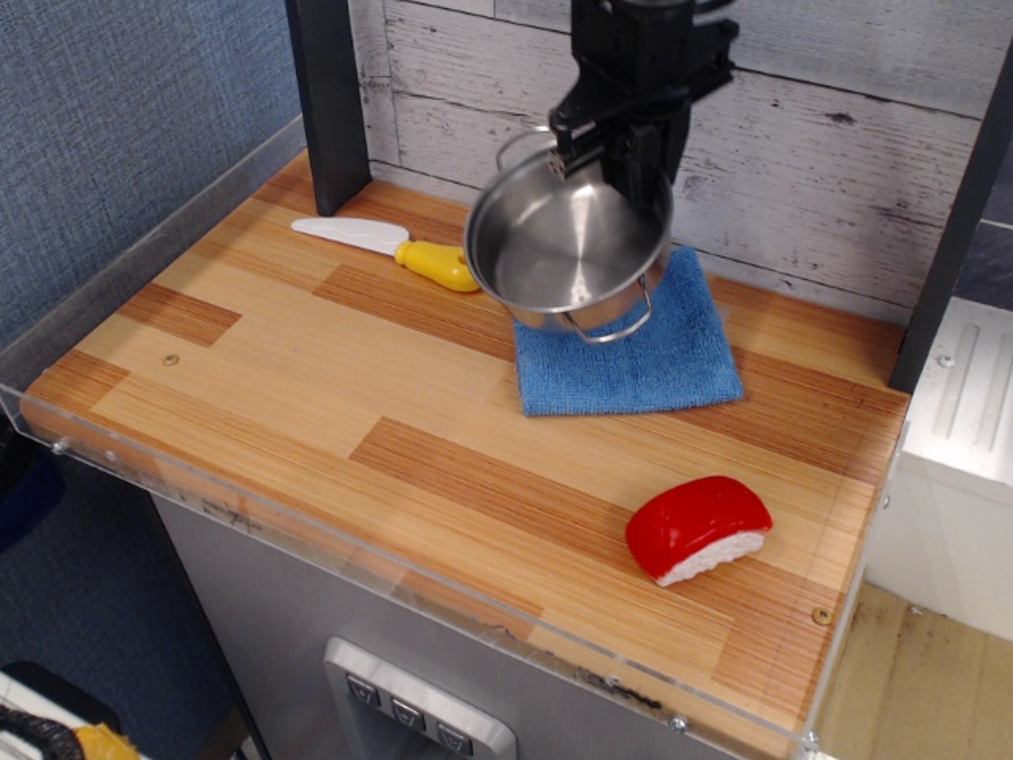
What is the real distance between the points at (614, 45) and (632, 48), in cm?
1.1
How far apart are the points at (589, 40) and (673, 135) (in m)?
0.057
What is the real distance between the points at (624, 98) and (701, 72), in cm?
5.9
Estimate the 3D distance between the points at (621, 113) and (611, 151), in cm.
1.8
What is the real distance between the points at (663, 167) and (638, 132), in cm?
4.1
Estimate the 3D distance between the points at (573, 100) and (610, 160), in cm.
5.6
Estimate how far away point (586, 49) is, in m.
0.416
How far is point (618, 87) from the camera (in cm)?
40.7
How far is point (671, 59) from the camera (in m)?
0.400
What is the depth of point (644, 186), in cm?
44.4
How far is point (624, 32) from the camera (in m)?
0.389
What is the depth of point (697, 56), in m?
0.417
